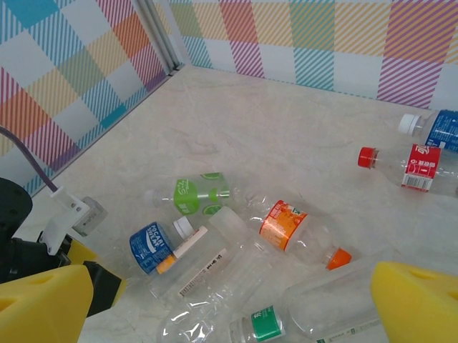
1. Sweeping upward from the bottom border of the picture, would the red-labelled bottle at column 418, row 166 be reached after the green-banded bottle at column 300, row 322?
Yes
2. If the photo were rotated 360 degrees, which side would the green-banded bottle at column 300, row 322 end up on, left or right?
Right
3. Sliding the red-labelled bottle at column 418, row 166 away from the green-banded bottle at column 300, row 322? Push it right or left, as the camera sees it?
Right
4. If the camera were pointing due north, would the orange-labelled bottle at column 286, row 225 be east or west of the red-labelled bottle at column 418, row 166?
West
5. If the green-labelled bottle at column 194, row 195 should be pushed toward the orange-labelled bottle at column 286, row 225, do the fingers go on its right or left side in the camera image?
Left
